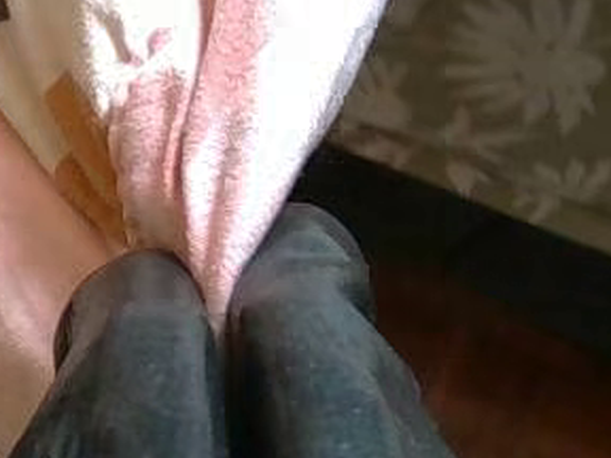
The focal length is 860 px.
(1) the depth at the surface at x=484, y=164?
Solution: 566 millimeters
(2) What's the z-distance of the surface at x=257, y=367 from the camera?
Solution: 68 millimeters
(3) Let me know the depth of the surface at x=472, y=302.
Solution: 907 millimeters
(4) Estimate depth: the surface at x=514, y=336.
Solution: 907 millimeters
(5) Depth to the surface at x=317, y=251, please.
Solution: 82 millimeters
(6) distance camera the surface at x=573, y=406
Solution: 899 millimeters
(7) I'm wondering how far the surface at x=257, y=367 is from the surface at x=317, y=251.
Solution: 18 millimeters
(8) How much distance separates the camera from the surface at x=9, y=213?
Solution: 113 millimeters
